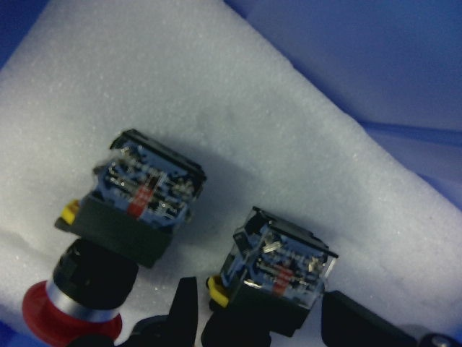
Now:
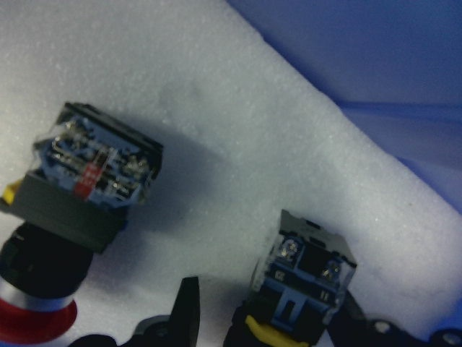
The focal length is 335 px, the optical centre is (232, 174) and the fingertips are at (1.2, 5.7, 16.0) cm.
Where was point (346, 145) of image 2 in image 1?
[370, 163]
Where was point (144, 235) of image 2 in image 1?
[181, 248]
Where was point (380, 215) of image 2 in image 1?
[401, 229]
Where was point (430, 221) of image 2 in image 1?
[450, 233]
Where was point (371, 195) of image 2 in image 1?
[393, 209]
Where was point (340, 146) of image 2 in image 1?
[364, 163]
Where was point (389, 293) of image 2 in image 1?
[411, 302]
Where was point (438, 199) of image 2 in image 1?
[457, 213]
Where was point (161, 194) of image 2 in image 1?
[198, 211]
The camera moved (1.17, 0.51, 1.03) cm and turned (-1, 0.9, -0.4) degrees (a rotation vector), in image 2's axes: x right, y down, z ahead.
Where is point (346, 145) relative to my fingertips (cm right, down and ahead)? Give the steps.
Same point in image 1: (370, 163)
Lens distortion: small
Without the rotation = (370, 163) rotated by (1, -0.9, 0.4) degrees = (364, 158)
Disparity in x = 364 - 346 = 18 px
Pixels from centre = 364 - 232 = 132 px
Depth = (focal length · move right - pixels from centre · move ahead) / disparity = (335 · 1.17 - 132 · 1.03) / 18 = (391.95 - 135.96) / 18 = 255.99 / 18 = 14.2 cm
Right of the camera = (x - centre x) · depth / focal length = (346 - 232) · 14.2 / 335 = 4.8 cm
Down from the camera = (y - centre y) · depth / focal length = (145 - 174) · 14.2 / 335 = -1.2 cm
Offset = (right, down, depth) - fingertips = (4.8, -1.2, 14.2) - (1.2, 5.7, 16.0) = (3.6, -6.9, -1.8) cm
Between the fingers? no
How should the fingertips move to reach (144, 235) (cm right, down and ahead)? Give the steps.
Same point in image 1: (181, 248)
Lens distortion: small
Without the rotation = (181, 248) rotated by (1, -0.9, 0.4) degrees = (175, 242)
Disparity in x = 175 - 144 = 31 px
Pixels from centre = 175 - 232 = -57 px
Depth = (focal length · move right - pixels from centre · move ahead) / disparity = (335 · 1.17 - (-57) · 1.03) / 31 = (391.95 - (-58.71)) / 31 = 450.66 / 31 = 14.5 cm
Right of the camera = (x - centre x) · depth / focal length = (144 - 232) · 14.5 / 335 = -3.8 cm
Down from the camera = (y - centre y) · depth / focal length = (235 - 174) · 14.5 / 335 = 2.6 cm
Offset = (right, down, depth) - fingertips = (-3.8, 2.6, 14.5) - (1.2, 5.7, 16.0) = (-5.0, -3.1, -1.5) cm
Between the fingers? no
